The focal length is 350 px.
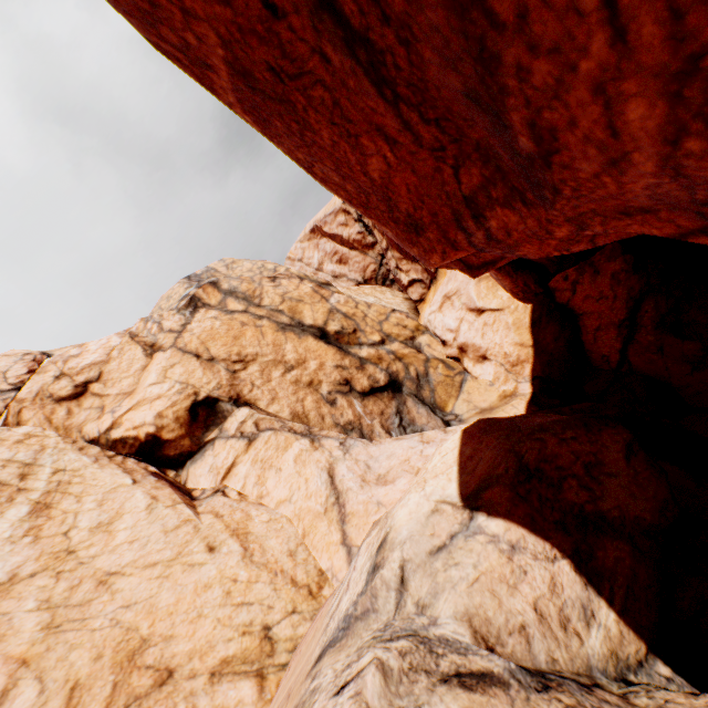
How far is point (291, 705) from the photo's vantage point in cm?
443

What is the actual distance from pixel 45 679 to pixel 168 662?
218cm

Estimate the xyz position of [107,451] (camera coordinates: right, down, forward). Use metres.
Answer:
(-10.02, 3.99, 14.41)

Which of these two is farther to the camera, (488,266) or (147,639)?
(147,639)

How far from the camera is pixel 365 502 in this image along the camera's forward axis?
10.6 m

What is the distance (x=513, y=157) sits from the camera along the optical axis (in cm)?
214

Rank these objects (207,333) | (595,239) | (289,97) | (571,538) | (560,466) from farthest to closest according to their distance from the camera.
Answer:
(207,333)
(560,466)
(571,538)
(595,239)
(289,97)

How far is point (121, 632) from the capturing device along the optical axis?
312 inches

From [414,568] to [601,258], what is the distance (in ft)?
56.6

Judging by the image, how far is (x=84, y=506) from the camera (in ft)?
37.3

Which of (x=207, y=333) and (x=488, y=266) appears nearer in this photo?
(x=488, y=266)

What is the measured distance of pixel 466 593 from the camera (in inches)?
180

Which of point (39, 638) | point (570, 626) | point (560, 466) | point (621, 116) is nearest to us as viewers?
point (621, 116)

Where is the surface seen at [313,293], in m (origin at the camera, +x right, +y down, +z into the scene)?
(-2.70, -4.03, 23.69)

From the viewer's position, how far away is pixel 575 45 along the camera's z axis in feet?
4.16

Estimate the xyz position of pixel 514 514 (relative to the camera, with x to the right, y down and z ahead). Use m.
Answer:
(2.27, 2.27, 5.00)

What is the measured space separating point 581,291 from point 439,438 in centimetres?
1194

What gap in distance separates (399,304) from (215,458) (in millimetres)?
23498

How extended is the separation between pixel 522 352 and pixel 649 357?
5.46 m

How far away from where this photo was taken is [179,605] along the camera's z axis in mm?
8547

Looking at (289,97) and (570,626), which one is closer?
(289,97)

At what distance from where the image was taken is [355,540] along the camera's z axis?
1001 cm

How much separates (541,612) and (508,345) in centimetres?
1712
